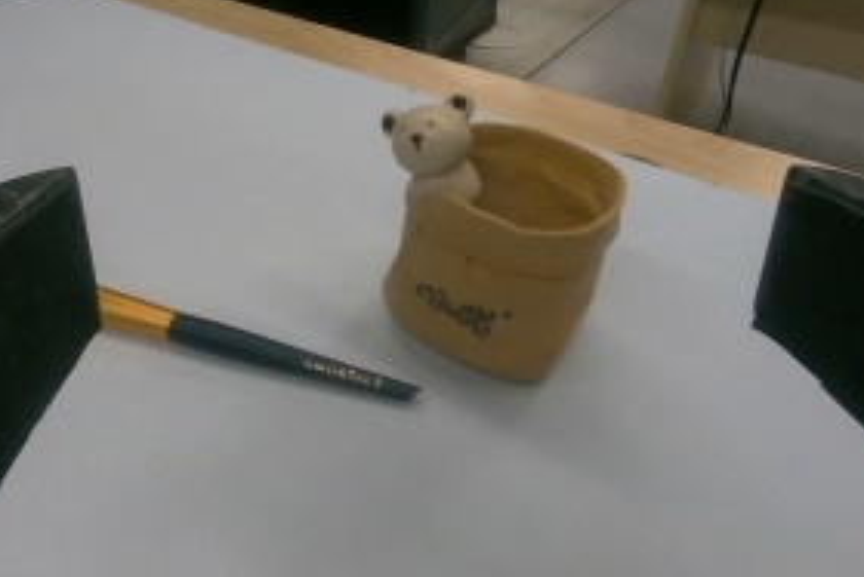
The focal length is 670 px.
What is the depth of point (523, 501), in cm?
22.2
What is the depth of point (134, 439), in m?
0.240
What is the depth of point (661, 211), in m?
0.355
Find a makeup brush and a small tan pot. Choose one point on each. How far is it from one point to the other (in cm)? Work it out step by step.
Makeup brush: at (251, 347), depth ≈ 26.4 cm
Small tan pot: at (507, 254), depth ≈ 22.6 cm
Offset in the image plane ≈ 10.1 cm
Depth offset = 26.4 − 22.6 = 3.8 cm
Total distance = √(offset in the image plane² + depth offset²) = √(10.1² + 3.8²) = 10.8 cm
